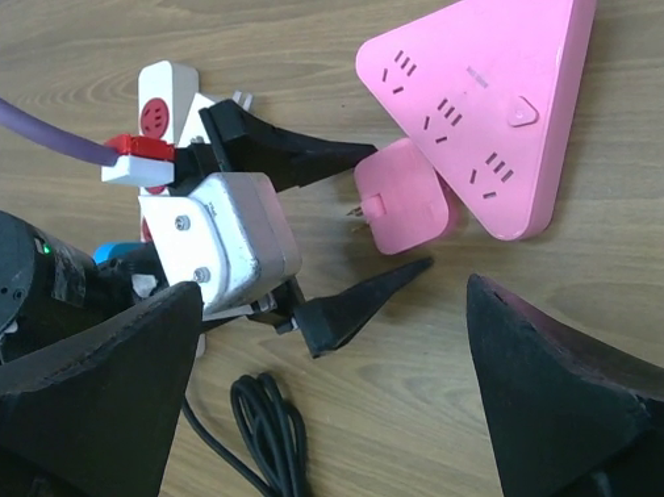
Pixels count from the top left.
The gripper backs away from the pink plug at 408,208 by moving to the left.
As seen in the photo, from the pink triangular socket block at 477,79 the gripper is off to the left.
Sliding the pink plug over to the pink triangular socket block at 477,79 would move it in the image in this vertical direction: up.
